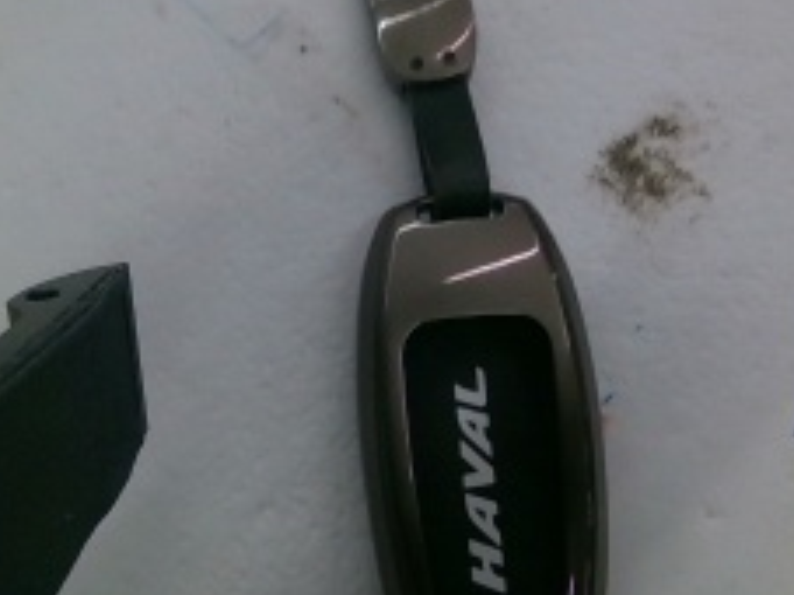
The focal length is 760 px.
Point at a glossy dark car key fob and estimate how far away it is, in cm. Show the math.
Location: (480, 432)
Edges: (360, 305), (569, 286)
Size in the image = sqrt((569 - 360)^2 + (305 - 286)^2) = 210 px
Real size: about 3.7 cm
Distance from the camera = focal length * real size / size in the image = 760 * 3.7 / 210 = 13.4 cm
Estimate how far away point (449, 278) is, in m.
0.133
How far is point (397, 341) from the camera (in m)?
0.130
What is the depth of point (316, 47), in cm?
16.0
